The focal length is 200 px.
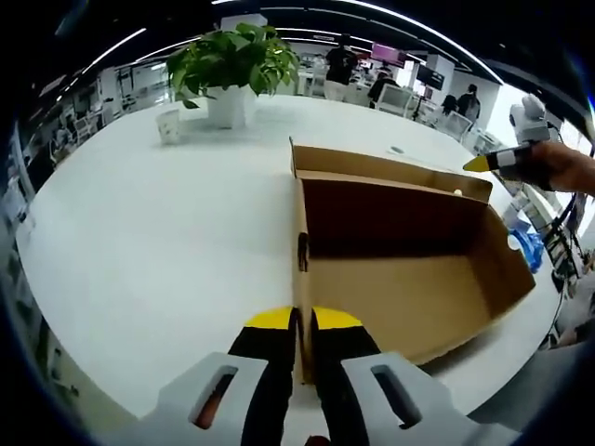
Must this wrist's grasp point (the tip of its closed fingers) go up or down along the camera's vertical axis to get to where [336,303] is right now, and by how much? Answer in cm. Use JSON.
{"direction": "down", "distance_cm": 2.4}

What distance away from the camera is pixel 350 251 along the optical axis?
0.21 metres

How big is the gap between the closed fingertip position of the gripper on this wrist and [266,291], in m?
0.07

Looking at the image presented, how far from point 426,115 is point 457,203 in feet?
10.81

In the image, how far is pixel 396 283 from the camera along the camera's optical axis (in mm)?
182

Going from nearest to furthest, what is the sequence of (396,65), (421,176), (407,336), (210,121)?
(407,336) → (421,176) → (210,121) → (396,65)

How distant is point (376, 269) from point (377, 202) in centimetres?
7.1

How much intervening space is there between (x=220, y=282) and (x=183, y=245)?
2.89 inches

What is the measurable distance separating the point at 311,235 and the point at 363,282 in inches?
2.83

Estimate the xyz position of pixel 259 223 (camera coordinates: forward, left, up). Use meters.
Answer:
(0.248, 0.058, -0.003)

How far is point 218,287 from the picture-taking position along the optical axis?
180 millimetres

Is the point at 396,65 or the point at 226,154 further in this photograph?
the point at 396,65

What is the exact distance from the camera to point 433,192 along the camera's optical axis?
17.1 centimetres

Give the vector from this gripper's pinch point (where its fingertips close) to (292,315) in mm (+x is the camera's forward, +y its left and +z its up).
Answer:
(-26, 4, -1)

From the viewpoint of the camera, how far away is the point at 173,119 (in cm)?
37.0

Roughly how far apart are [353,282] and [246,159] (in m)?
0.30

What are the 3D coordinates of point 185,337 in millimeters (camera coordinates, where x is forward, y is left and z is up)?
(137, 114, -111)

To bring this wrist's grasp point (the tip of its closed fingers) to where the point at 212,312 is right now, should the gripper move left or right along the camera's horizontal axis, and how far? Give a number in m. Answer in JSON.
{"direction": "left", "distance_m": 0.087}

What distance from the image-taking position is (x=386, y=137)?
55.5cm

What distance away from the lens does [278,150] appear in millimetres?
395

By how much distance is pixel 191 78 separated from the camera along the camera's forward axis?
331 millimetres

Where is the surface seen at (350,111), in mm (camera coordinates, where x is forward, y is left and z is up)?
(743, -195, 474)

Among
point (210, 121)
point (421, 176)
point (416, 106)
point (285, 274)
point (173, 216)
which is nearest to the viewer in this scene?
point (285, 274)

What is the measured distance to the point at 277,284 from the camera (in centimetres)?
19.2

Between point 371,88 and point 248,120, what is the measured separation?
2568mm

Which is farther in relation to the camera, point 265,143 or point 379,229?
point 265,143

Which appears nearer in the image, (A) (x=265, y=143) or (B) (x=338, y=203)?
(B) (x=338, y=203)
